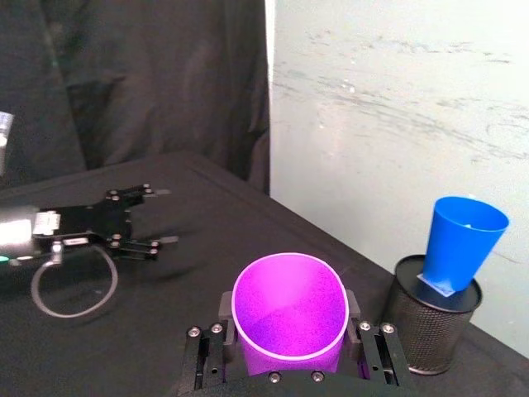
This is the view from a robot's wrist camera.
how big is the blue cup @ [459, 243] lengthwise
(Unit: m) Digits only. 0.10
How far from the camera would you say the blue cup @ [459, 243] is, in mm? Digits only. 295
